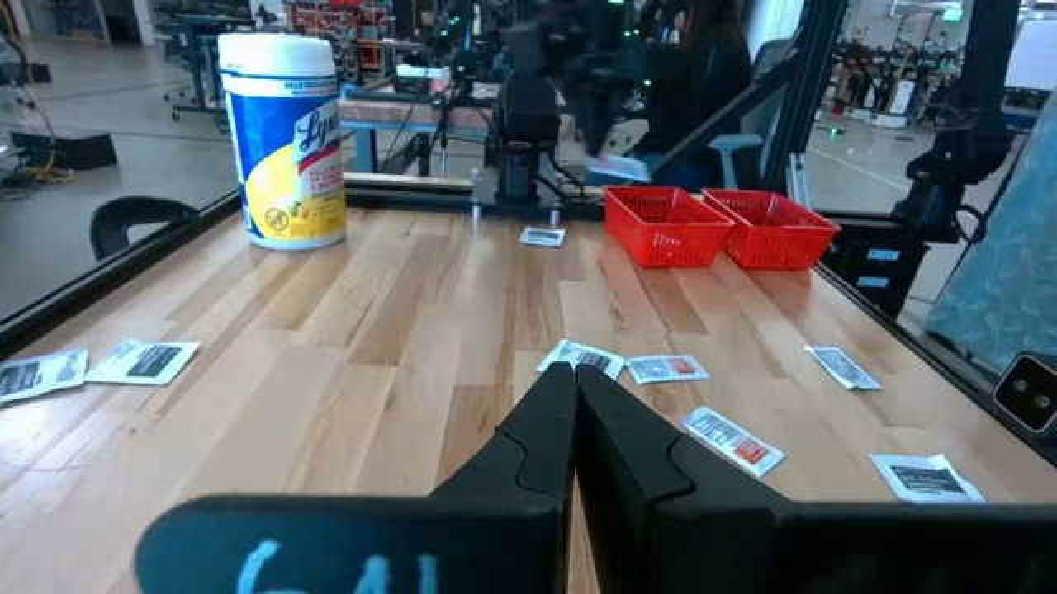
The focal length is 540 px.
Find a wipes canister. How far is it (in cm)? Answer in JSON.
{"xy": [276, 66], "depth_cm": 50.1}
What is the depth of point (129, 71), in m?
5.24
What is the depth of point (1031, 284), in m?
2.13
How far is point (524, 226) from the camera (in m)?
0.71
